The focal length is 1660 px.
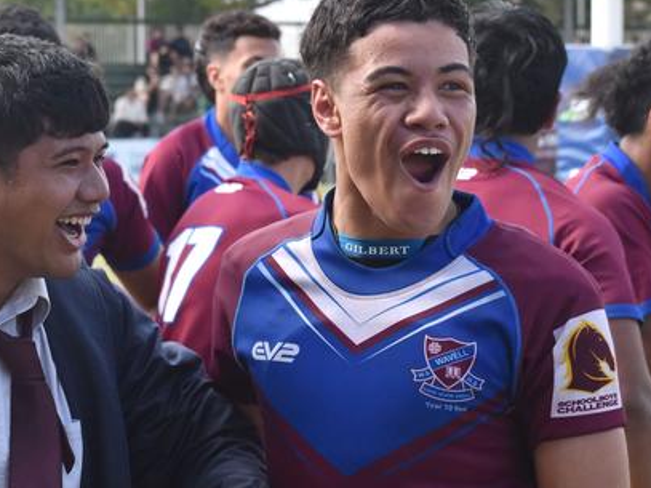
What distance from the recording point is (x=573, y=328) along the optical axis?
2.80 meters

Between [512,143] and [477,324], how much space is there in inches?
52.1

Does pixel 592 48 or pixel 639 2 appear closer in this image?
pixel 592 48

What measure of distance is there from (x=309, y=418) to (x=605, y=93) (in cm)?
235

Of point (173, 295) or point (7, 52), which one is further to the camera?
point (173, 295)

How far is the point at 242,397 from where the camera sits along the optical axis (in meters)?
3.15

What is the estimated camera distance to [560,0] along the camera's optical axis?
137 ft

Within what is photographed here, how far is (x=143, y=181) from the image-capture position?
686cm

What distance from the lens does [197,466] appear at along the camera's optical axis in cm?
306

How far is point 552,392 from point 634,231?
1.76 m

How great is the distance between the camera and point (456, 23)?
2.98 meters

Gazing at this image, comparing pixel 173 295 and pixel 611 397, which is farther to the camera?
pixel 173 295

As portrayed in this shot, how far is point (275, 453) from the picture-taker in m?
2.99

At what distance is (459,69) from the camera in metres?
2.92

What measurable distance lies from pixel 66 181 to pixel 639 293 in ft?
6.43

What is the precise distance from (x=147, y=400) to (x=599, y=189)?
1.84 meters

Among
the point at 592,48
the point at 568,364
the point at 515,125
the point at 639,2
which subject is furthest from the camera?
the point at 639,2

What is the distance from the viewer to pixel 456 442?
9.30 ft

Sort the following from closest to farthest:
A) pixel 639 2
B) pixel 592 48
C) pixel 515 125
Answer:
pixel 515 125
pixel 592 48
pixel 639 2

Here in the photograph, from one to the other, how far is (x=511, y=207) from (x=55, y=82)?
1.36m

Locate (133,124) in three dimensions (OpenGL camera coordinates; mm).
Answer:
(-3565, 2229, -31063)

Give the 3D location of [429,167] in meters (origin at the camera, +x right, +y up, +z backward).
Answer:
(0.18, 0.13, -2.89)

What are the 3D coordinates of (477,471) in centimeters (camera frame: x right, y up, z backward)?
(26, -39, -284)
